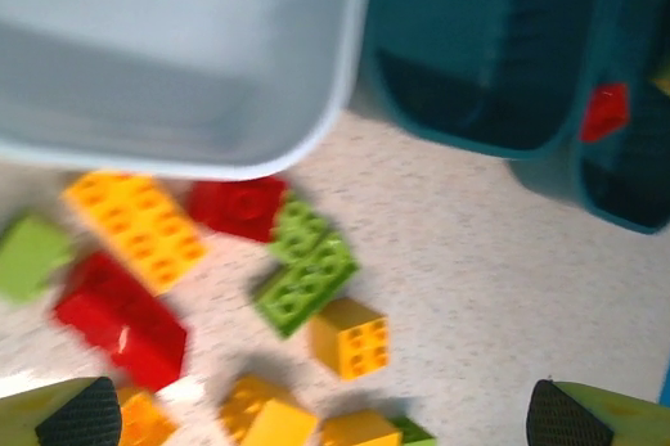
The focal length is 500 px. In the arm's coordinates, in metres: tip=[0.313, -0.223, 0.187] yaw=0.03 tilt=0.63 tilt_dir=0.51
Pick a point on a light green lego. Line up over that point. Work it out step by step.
Light green lego: pixel (35, 247)
Going straight down, the gripper lands at: (134, 240)
Offset right in the image ≈ -0.039 m
Offset up in the image ≈ 0.004 m
Image right, in the arm's axes = (cos(yaw), sin(yaw)) = (cos(0.03), sin(0.03)) = (1.000, 0.030)
Image up, in the arm's axes = (-sin(yaw), cos(yaw)) = (-0.030, 1.000)
Move = offset right × image right + offset up × image up = -0.039 × (1.000, 0.030) + 0.004 × (-0.030, 1.000) = (-0.039, 0.003) m
Target = tip + move = (0.313, -0.223) + (-0.039, 0.003) = (0.274, -0.220) m
Distance to move = √((-0.039)² + 0.003²) = 0.039 m
Lined up to begin with (within 0.02 m)? 0.039 ≥ 0.02, so no
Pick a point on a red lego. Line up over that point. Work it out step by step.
Red lego: pixel (106, 305)
Going straight down, the gripper lands at: (134, 240)
Offset right in the image ≈ -0.016 m
Offset up in the image ≈ -0.025 m
Image right, in the arm's axes = (cos(yaw), sin(yaw)) = (cos(0.03), sin(0.03)) = (1.000, 0.030)
Image up, in the arm's axes = (-sin(yaw), cos(yaw)) = (-0.030, 1.000)
Move = offset right × image right + offset up × image up = -0.016 × (1.000, 0.030) + (-0.025) × (-0.030, 1.000) = (-0.015, -0.025) m
Target = tip + move = (0.313, -0.223) + (-0.015, -0.025) = (0.298, -0.248) m
Distance to move = √((-0.015)² + (-0.025)²) = 0.029 m
Lined up to begin with (within 0.02 m)? 0.029 ≥ 0.02, so no
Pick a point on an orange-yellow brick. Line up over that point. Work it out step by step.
Orange-yellow brick: pixel (126, 208)
Going straight down, the gripper lands at: (134, 240)
Offset right in the image ≈ -0.003 m
Offset up in the image ≈ 0.014 m
Image right, in the arm's axes = (cos(yaw), sin(yaw)) = (cos(0.03), sin(0.03)) = (1.000, 0.030)
Image up, in the arm's axes = (-sin(yaw), cos(yaw)) = (-0.030, 1.000)
Move = offset right × image right + offset up × image up = -0.003 × (1.000, 0.030) + 0.014 × (-0.030, 1.000) = (-0.003, 0.014) m
Target = tip + move = (0.313, -0.223) + (-0.003, 0.014) = (0.310, -0.209) m
Distance to move = √((-0.003)² + 0.014²) = 0.014 m
Lined up to begin with (within 0.02 m)? 0.014 < 0.02, so yes
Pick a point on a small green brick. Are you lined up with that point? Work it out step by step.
Small green brick: pixel (295, 293)
Going straight down, the gripper lands at: (134, 240)
Offset right in the image ≈ 0.086 m
Offset up in the image ≈ -0.043 m
Image right, in the arm's axes = (cos(yaw), sin(yaw)) = (cos(0.03), sin(0.03)) = (1.000, 0.030)
Image up, in the arm's axes = (-sin(yaw), cos(yaw)) = (-0.030, 1.000)
Move = offset right × image right + offset up × image up = 0.086 × (1.000, 0.030) + (-0.043) × (-0.030, 1.000) = (0.087, -0.040) m
Target = tip + move = (0.313, -0.223) + (0.087, -0.040) = (0.400, -0.263) m
Distance to move = √(0.087² + (-0.040)²) = 0.096 m
Lined up (within 0.02 m)? 0.096 ≥ 0.02, so no
